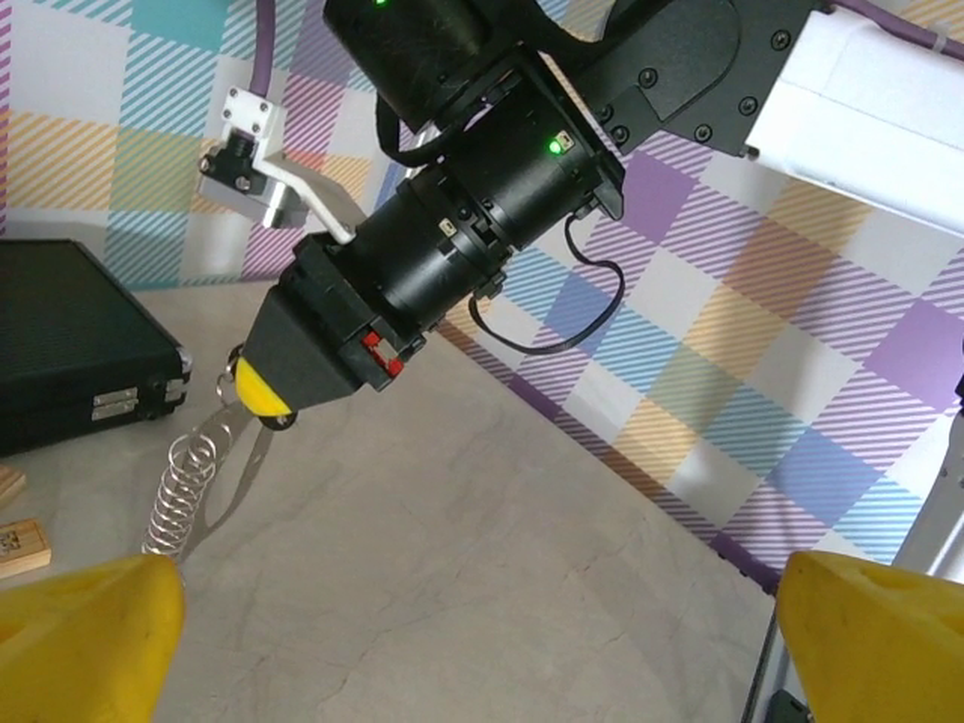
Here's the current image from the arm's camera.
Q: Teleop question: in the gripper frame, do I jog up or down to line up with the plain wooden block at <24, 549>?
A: Down.
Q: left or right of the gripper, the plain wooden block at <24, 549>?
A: Left.
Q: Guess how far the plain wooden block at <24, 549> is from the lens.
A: Approximately 35.3 centimeters.
